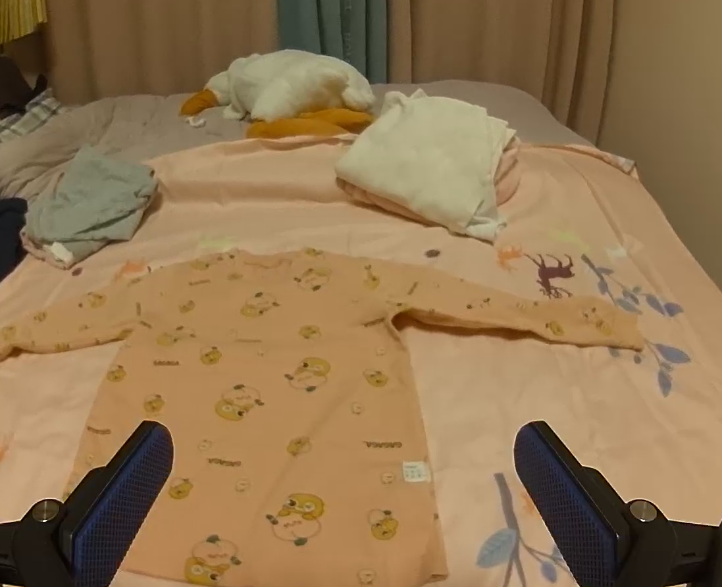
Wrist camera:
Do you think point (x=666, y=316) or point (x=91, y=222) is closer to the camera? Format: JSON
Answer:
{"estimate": "point (x=666, y=316)"}
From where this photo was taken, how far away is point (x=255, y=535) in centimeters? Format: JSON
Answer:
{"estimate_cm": 26.3}
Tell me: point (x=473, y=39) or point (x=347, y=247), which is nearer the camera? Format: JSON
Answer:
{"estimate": "point (x=347, y=247)"}
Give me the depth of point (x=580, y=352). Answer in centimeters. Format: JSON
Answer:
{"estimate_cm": 42.2}
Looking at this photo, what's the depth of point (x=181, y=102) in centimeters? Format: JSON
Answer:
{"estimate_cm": 112.9}
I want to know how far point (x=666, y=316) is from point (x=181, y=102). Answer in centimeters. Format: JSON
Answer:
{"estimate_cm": 138.7}
